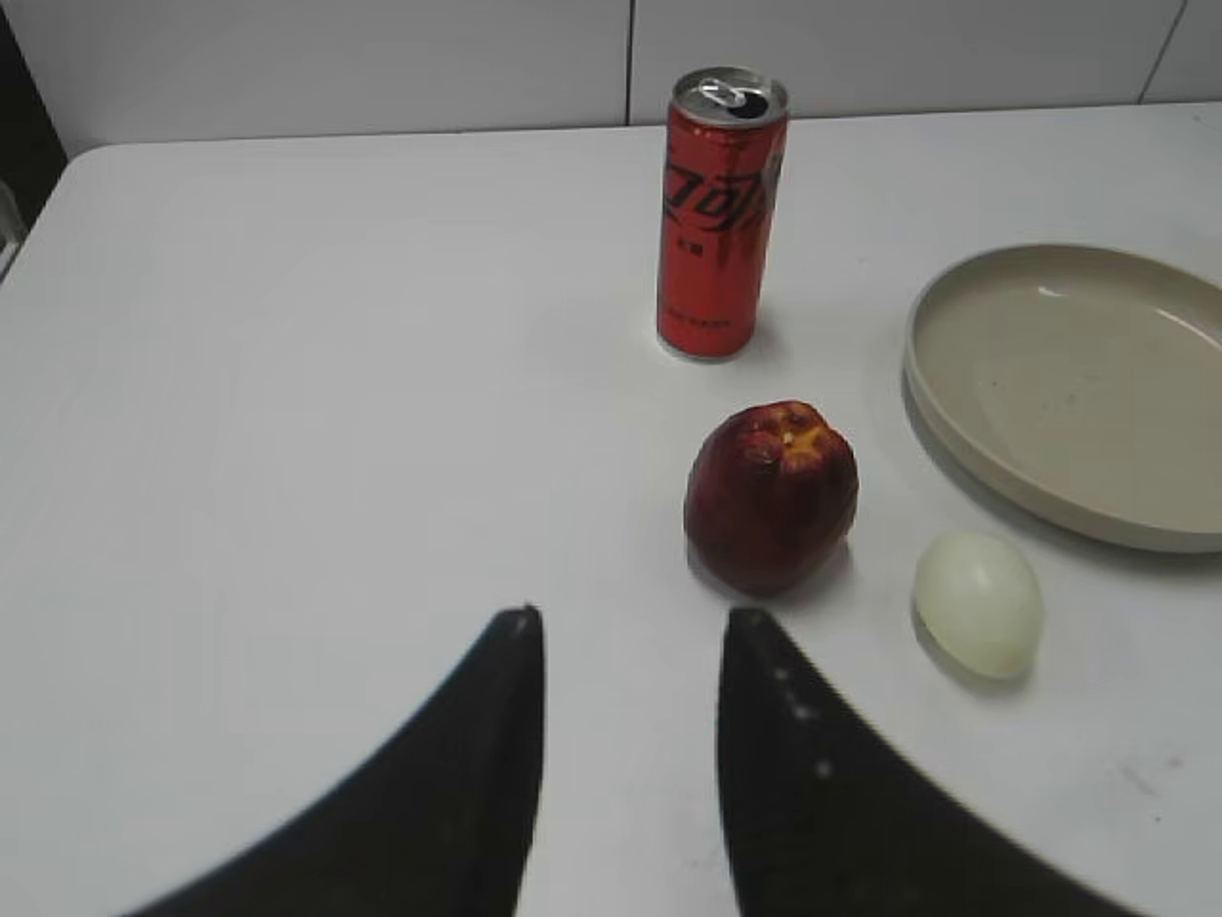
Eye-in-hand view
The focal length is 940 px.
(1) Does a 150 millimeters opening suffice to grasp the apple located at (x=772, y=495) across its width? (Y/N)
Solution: Y
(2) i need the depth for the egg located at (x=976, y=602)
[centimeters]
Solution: I'd estimate 33.5 centimeters.
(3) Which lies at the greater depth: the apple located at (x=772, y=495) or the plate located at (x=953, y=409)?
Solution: The plate, by depth.
